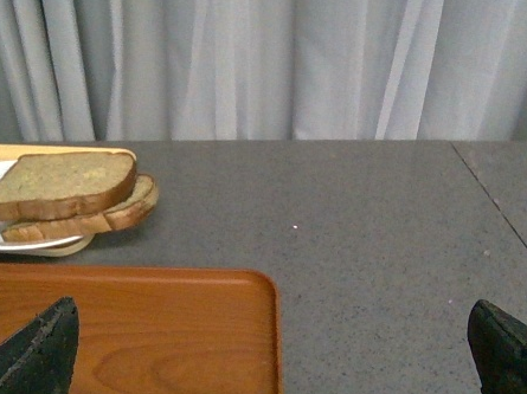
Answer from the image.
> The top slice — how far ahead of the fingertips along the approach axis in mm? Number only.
341
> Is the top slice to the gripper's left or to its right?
left
